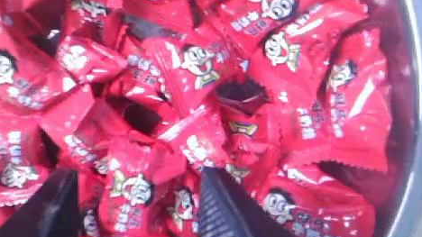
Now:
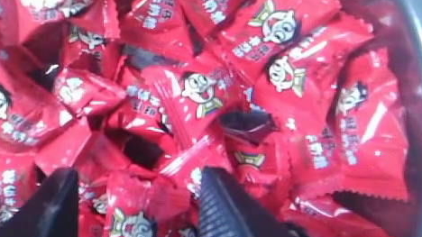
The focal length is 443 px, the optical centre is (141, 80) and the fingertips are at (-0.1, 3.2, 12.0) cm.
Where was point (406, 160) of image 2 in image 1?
[388, 135]
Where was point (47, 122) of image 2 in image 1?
[51, 87]
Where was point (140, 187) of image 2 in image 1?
[139, 152]
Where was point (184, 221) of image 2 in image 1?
[179, 183]
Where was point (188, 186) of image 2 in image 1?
[183, 152]
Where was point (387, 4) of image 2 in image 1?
out of view
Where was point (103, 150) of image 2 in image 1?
[105, 116]
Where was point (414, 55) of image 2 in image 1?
[404, 36]
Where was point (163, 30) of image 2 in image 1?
[164, 1]
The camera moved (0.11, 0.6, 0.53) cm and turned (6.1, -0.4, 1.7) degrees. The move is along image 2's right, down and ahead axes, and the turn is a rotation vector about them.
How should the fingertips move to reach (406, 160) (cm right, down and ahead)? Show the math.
Same point in image 1: (388, 135)
Lens distortion: small
With the camera's turn undone = (388, 135) rotated by (-6.1, 0.4, -1.7) degrees = (399, 176)
Parallax in y = 176 − 160 = 16 px
Pixels from centre = 176 − 80 = 96 px
Depth = (focal length × move down − pixels from centre × move ahead) ÷ parallax = (443 × 0.6 − 96 × 0.53) ÷ 16 = (265.8 − 50.88) ÷ 16 = 214.92 ÷ 16 = 13.4 cm
Right of the camera = (x − centre x) × depth ÷ focal length = (406 − 141) × 13.4 ÷ 443 = 8.0 cm
Down from the camera = (y − centre y) × depth ÷ focal length = (160 − 80) × 13.4 ÷ 443 = 2.4 cm
Offset = (right, down, depth) − fingertips = (8.0, 2.4, 13.4) − (-0.1, 3.2, 12.0) = (8.1, -0.8, 1.4) cm
Is that point where the fingertips would close? no
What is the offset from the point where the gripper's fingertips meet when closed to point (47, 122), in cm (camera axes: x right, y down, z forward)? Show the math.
Same point in image 1: (51, 87)
Lens distortion: small
With the camera's turn undone = (51, 87) rotated by (-6.1, 0.4, -1.7) degrees = (54, 137)
Parallax in y = 137 − 122 = 15 px
Pixels from centre = 137 − 80 = 57 px
Depth = (focal length × move down − pixels from centre × move ahead) ÷ parallax = (443 × 0.6 − 57 × 0.53) ÷ 15 = (265.8 − 30.21) ÷ 15 = 235.59 ÷ 15 = 15.7 cm
Right of the camera = (x − centre x) × depth ÷ focal length = (47 − 141) × 15.7 ÷ 443 = -3.3 cm
Down from the camera = (y − centre y) × depth ÷ focal length = (122 − 80) × 15.7 ÷ 443 = 1.5 cm
Offset = (right, down, depth) − fingertips = (-3.3, 1.5, 15.7) − (-0.1, 3.2, 12.0) = (-3.2, -1.7, 3.7) cm
Is that point where the fingertips would close? no
